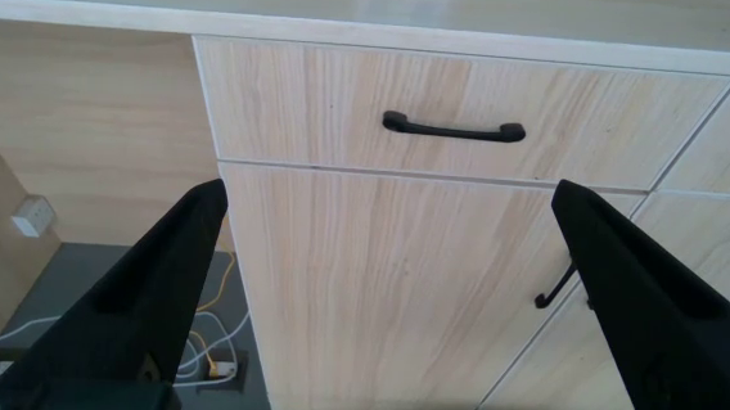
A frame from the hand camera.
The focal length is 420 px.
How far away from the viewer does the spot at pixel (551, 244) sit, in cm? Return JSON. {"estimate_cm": 51.1}
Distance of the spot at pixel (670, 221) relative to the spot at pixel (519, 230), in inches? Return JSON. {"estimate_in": 6.4}
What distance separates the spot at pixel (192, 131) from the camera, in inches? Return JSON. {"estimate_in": 40.1}
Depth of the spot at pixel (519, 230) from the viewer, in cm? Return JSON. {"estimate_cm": 49.3}
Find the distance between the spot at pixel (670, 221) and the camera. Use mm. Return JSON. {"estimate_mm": 482}
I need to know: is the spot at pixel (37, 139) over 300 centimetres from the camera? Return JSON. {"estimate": false}
